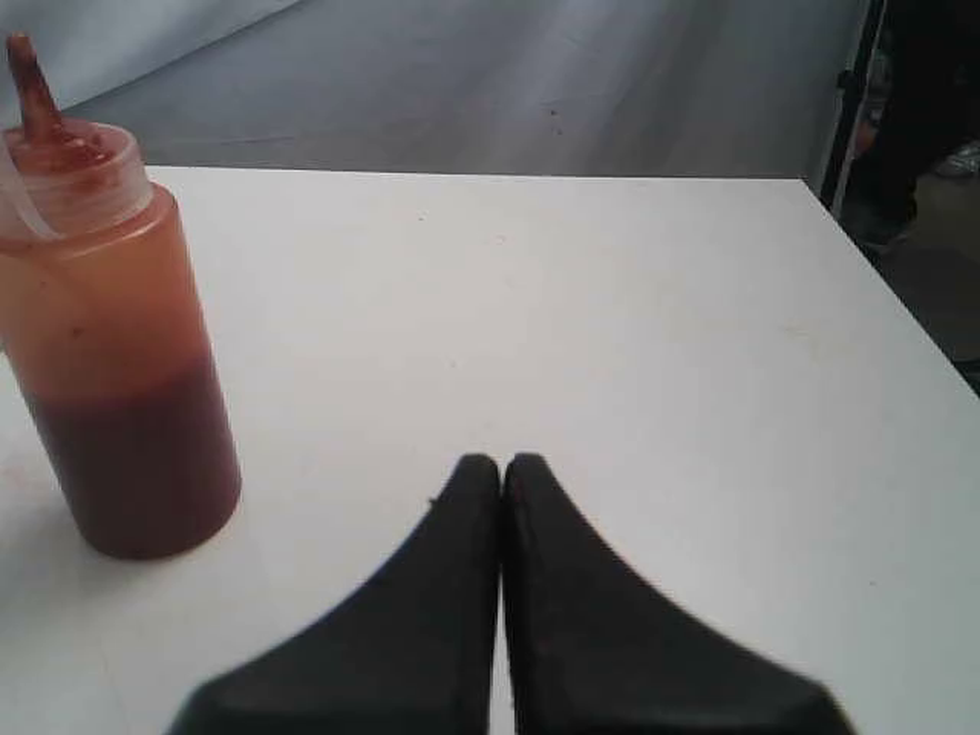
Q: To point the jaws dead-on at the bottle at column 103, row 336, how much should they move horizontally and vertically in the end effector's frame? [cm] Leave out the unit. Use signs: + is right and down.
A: [-13.7, 2.1]
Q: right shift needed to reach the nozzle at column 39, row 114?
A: No
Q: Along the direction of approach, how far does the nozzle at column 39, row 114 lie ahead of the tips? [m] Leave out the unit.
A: 0.159
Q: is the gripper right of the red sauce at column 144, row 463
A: Yes
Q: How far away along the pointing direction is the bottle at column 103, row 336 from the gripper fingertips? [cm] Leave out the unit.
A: 15.4
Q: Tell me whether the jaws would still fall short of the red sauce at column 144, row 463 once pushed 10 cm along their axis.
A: Yes
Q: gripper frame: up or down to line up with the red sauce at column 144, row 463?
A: down
